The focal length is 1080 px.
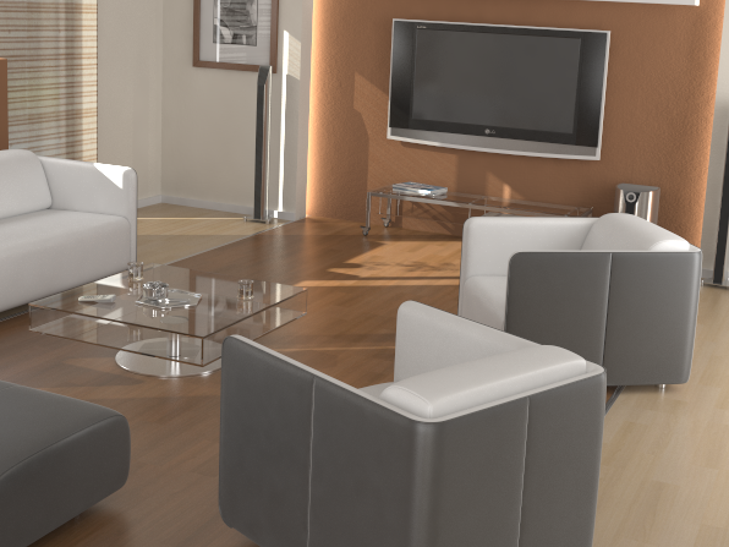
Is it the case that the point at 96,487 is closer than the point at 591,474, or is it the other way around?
the point at 591,474

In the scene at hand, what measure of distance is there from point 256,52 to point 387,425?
5.80 metres

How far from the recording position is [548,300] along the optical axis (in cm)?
465

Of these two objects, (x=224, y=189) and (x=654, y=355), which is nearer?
(x=654, y=355)

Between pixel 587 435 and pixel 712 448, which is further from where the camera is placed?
pixel 712 448

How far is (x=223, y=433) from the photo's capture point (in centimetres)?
340

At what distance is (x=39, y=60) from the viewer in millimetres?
7237

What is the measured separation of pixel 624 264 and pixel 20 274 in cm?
298

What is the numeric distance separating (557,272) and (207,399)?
5.16 feet

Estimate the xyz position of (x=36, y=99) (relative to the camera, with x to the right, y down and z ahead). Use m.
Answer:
(-2.20, -1.16, 7.27)

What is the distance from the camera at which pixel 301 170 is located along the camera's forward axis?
27.1 feet

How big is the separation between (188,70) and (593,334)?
4752 mm

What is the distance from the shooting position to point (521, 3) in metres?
7.45

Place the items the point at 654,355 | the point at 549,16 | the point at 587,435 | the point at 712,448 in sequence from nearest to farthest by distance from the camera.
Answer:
the point at 587,435
the point at 712,448
the point at 654,355
the point at 549,16

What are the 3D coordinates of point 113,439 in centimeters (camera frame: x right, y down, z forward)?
(-80, 53, 355)

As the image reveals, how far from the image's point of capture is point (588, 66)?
725 cm

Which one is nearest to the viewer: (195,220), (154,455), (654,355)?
(154,455)

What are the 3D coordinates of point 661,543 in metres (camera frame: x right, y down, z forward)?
(0.96, 0.87, 3.53)

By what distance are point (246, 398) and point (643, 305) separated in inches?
85.5

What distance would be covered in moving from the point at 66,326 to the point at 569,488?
8.71 ft

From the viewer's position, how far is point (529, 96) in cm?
748

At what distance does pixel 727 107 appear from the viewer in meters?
6.78

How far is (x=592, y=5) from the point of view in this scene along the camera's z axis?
7.25m
